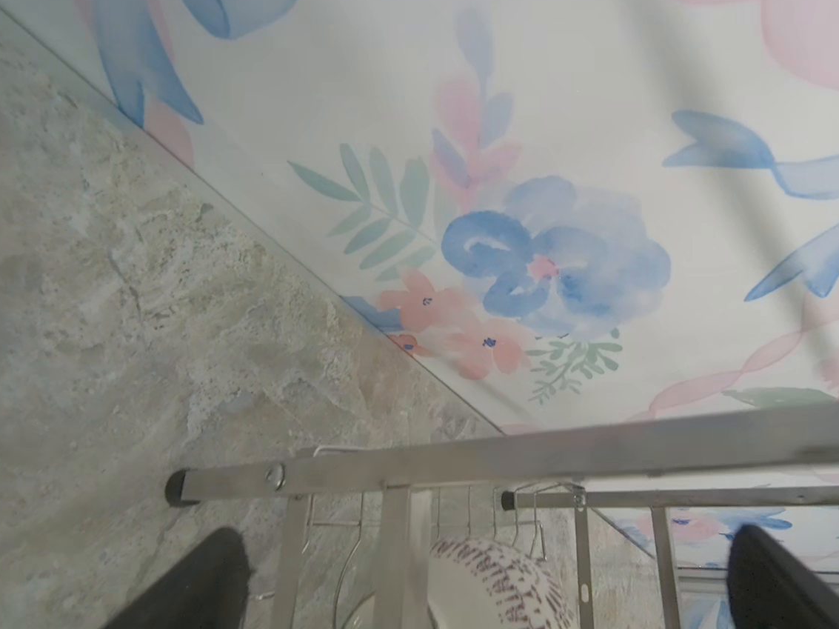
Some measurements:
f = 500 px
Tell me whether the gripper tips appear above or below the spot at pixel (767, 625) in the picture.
Above.
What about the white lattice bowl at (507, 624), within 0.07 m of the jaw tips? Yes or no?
No.
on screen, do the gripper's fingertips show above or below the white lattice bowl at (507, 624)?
Above.
